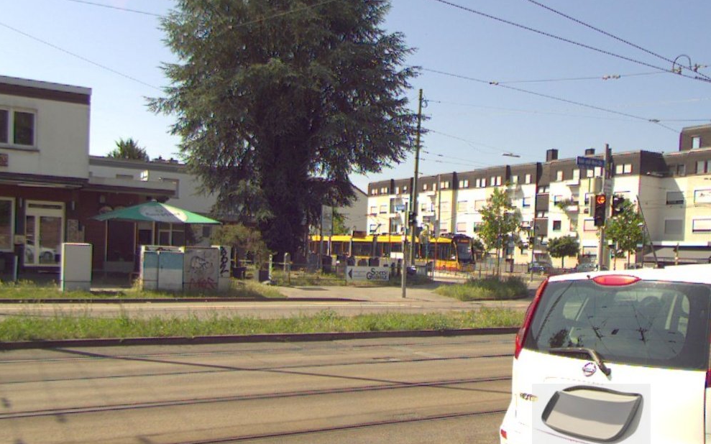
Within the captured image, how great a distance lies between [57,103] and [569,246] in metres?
60.7

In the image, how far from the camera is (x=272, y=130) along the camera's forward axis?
38428mm

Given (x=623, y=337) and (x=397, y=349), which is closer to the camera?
(x=623, y=337)

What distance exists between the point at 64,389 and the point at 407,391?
11.7 ft

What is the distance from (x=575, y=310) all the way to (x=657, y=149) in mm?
77092

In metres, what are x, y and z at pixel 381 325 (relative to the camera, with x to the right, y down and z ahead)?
(0.46, 1.82, 12.87)

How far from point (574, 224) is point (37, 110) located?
6352cm

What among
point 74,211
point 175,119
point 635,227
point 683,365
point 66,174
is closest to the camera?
point 683,365

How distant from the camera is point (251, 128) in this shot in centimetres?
3607

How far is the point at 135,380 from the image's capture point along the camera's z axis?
7.50m

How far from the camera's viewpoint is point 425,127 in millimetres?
41373

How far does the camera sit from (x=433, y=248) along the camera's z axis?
2375 inches

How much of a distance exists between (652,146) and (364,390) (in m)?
74.1

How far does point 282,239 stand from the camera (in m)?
38.5

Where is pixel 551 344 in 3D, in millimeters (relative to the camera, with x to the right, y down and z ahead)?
(1094, 660, 3956)

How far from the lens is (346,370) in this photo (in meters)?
8.72

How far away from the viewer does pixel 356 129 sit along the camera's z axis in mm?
35454

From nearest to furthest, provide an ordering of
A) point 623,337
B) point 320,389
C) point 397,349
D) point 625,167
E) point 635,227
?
point 623,337, point 320,389, point 397,349, point 635,227, point 625,167

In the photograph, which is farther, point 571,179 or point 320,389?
point 571,179

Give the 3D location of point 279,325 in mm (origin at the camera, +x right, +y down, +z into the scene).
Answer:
(-1305, 1691, 11916)

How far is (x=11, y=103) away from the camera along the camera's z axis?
25.4m

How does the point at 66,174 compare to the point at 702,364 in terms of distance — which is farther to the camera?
the point at 66,174

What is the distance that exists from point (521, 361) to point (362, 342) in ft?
24.2
